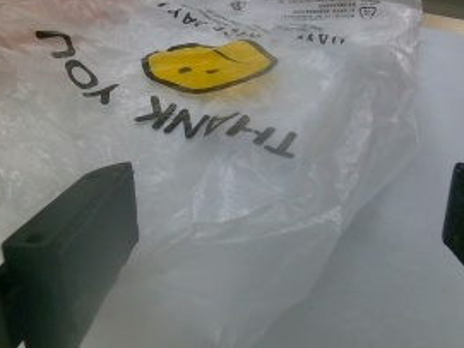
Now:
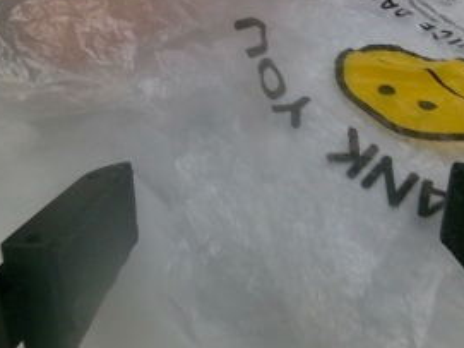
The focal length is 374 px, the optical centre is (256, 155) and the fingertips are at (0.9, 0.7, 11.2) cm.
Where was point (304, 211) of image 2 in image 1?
[115, 157]
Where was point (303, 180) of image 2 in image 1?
[114, 137]
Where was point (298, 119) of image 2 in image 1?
[107, 98]
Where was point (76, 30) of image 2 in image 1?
out of view
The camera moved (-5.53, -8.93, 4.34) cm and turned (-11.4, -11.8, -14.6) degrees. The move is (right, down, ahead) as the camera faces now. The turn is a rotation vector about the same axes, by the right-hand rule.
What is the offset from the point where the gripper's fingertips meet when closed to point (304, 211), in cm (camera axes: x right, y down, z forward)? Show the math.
Match in image 1: (115, 157)
Lens distortion: small
With the camera's turn undone = (115, 157) rotated by (11.4, 11.8, 14.6) degrees = (208, 59)
Shift in y = 59 - 211 = -152 px
Pixels from centre = 59 - 155 = -96 px
Depth = (focal length * move down - pixels from centre * move ahead) / shift = (374 * (-8.93) - (-96) * 4.34) / (-152) = (-3339.82 - (-416.64)) / (-152) = -2923.18 / (-152) = 19.2 cm
Right of the camera = (x - centre x) * depth / focal length = (304 - 256) * 19.2 / 374 = 2.5 cm
Down from the camera = (y - centre y) * depth / focal length = (211 - 155) * 19.2 / 374 = 2.9 cm
From the fingertips = (right, down, depth) - fingertips = (2.5, 2.9, 19.2) - (0.9, 0.7, 11.2) = (1.6, 2.2, 8.0) cm
Between the fingers? no
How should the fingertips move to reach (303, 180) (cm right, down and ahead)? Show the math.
Match in image 1: (114, 137)
Lens distortion: small
With the camera's turn undone = (114, 137) rotated by (11.4, 11.8, 14.6) degrees = (211, 39)
Shift in y = 39 - 180 = -141 px
Pixels from centre = 39 - 155 = -116 px
Depth = (focal length * move down - pixels from centre * move ahead) / shift = (374 * (-8.93) - (-116) * 4.34) / (-141) = (-3339.82 - (-503.44)) / (-141) = -2836.38 / (-141) = 20.1 cm
Right of the camera = (x - centre x) * depth / focal length = (303 - 256) * 20.1 / 374 = 2.5 cm
Down from the camera = (y - centre y) * depth / focal length = (180 - 155) * 20.1 / 374 = 1.3 cm
From the fingertips = (right, down, depth) - fingertips = (2.5, 1.3, 20.1) - (0.9, 0.7, 11.2) = (1.6, 0.6, 8.9) cm
Between the fingers? no
